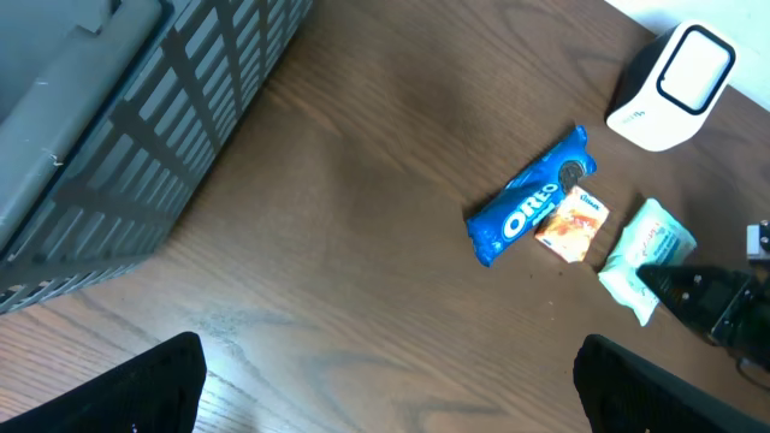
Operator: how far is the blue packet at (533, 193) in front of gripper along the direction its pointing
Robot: about 12 inches
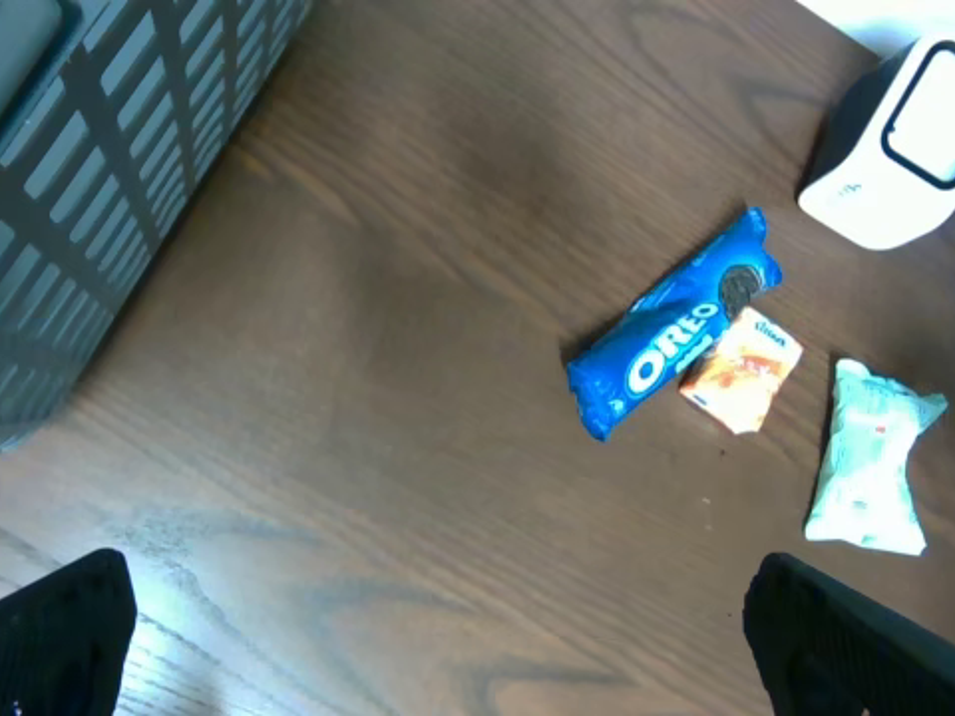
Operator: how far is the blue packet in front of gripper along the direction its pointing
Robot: about 12 inches
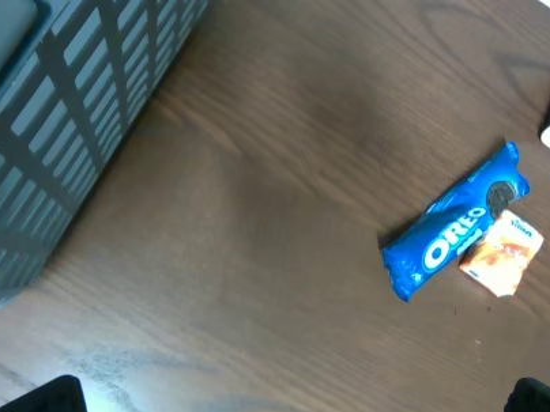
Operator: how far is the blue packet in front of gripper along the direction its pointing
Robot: about 12 inches
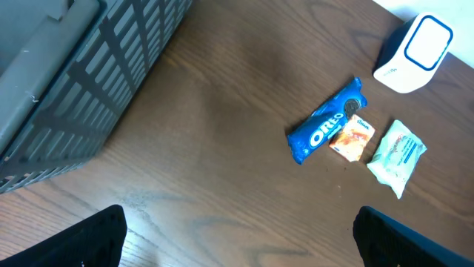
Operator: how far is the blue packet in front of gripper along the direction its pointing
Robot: about 12 inches
